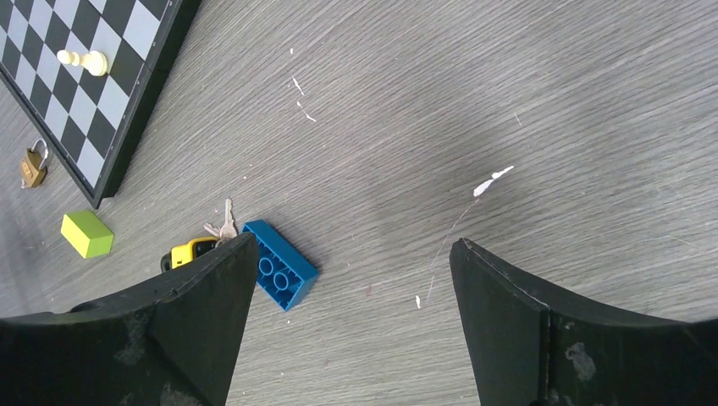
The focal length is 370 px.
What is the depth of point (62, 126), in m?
0.37
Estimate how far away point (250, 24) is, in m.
0.27
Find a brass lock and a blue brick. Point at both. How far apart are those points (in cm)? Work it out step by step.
Brass lock: pixel (33, 169), depth ≈ 42.5 cm
Blue brick: pixel (288, 275), depth ≈ 25.5 cm
Offset in the image plane ≈ 34.6 cm
Depth offset = 42.5 − 25.5 = 17.0 cm
Straight-line distance = √(offset in the image plane² + depth offset²) = √(34.6² + 17.0²) = 38.6 cm
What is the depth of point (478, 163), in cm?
21.1
